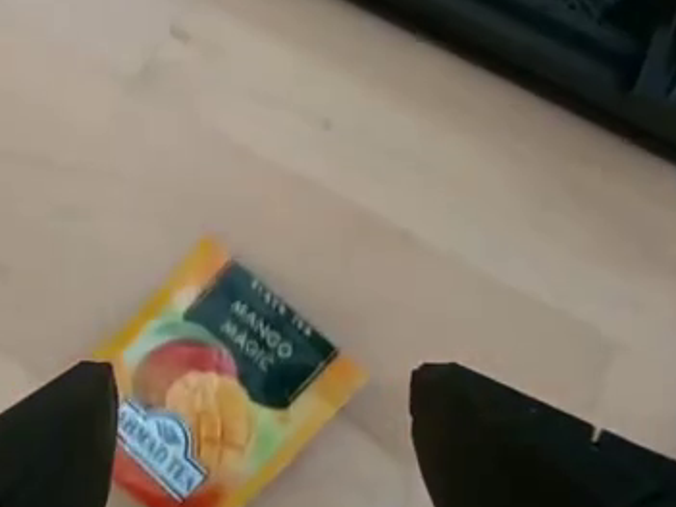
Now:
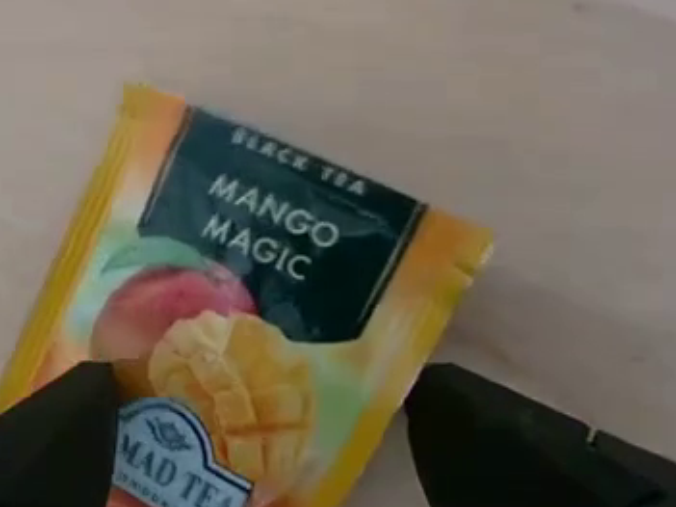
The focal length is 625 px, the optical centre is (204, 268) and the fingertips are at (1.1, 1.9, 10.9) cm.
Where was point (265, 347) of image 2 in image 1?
[236, 399]
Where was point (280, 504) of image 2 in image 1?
[218, 490]
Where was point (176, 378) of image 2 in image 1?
[182, 402]
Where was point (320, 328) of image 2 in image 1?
[267, 398]
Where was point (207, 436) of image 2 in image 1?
[190, 439]
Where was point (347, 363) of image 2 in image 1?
[276, 420]
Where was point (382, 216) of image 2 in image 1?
[315, 350]
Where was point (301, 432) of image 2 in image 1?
[242, 452]
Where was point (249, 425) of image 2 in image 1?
[216, 438]
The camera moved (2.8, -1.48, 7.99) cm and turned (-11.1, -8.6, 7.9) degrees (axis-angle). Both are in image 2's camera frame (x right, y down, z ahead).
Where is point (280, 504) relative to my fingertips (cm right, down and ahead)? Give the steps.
In image 1: (218, 490)
Lens distortion: small
With the camera's turn undone = (218, 490) rotated by (11.1, 8.6, -7.9) degrees = (331, 354)
Parallax in y = 354 - 504 = -150 px
Pixels from centre = 354 - 268 = 86 px
Depth = (focal length * move down - pixels from centre * move ahead) / parallax = (625 * (-1.48) - 86 * 7.99) / (-150) = (-925 - 687.14) / (-150) = -1612.14 / (-150) = 10.7 cm
Right of the camera = (x - centre x) * depth / focal length = (280 - 204) * 10.7 / 625 = 1.3 cm
Down from the camera = (y - centre y) * depth / focal length = (504 - 268) * 10.7 / 625 = 4.0 cm
Offset = (right, down, depth) - fingertips = (1.3, 4.0, 10.7) - (1.1, 1.9, 10.9) = (0.2, 2.1, -0.2) cm
Between the fingers? no
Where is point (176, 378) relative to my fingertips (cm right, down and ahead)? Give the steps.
In image 1: (182, 402)
Lens distortion: small
With the camera's turn undone = (182, 402) rotated by (11.1, 8.6, -7.9) degrees = (286, 275)
Parallax in x = 286 - 176 = 110 px
Pixels from centre = 286 - 204 = 82 px
Depth = (focal length * move right - pixels from centre * move ahead) / parallax = (625 * 2.8 - 82 * 7.99) / 110 = (1750 - 655.18) / 110 = 1094.82 / 110 = 10.0 cm
Right of the camera = (x - centre x) * depth / focal length = (176 - 204) * 10.0 / 625 = -0.4 cm
Down from the camera = (y - centre y) * depth / focal length = (378 - 268) * 10.0 / 625 = 1.8 cm
Offset = (right, down, depth) - fingertips = (-0.4, 1.8, 10.0) - (1.1, 1.9, 10.9) = (-1.5, -0.1, -0.9) cm
Between the fingers? yes
